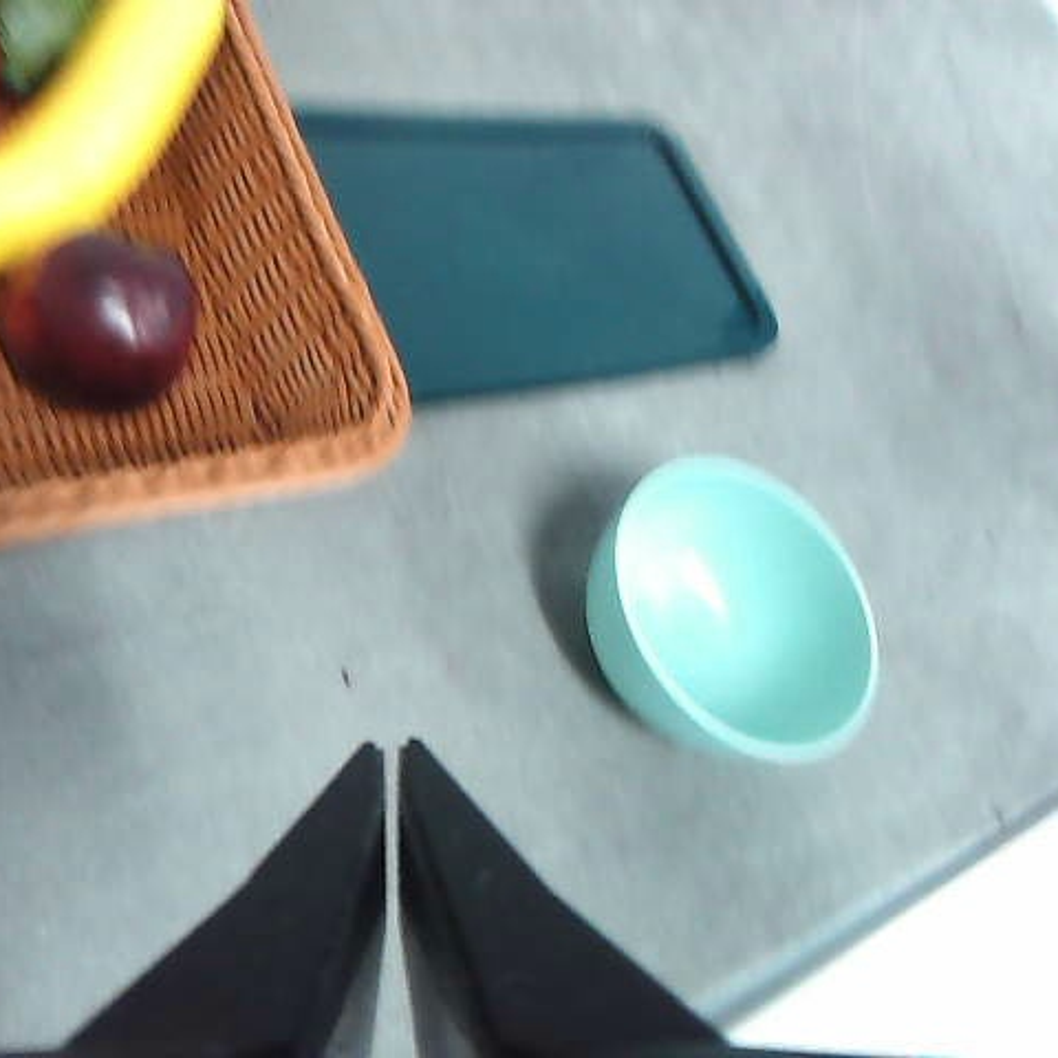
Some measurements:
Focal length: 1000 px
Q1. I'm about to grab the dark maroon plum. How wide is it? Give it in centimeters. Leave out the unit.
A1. 6.5

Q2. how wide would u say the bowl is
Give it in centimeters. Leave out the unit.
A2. 11.7

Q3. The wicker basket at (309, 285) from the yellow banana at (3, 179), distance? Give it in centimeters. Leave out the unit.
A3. 10.8

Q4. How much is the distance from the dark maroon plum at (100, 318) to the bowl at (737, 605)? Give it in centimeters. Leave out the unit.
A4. 30.2

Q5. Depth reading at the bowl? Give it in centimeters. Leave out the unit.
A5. 45.3

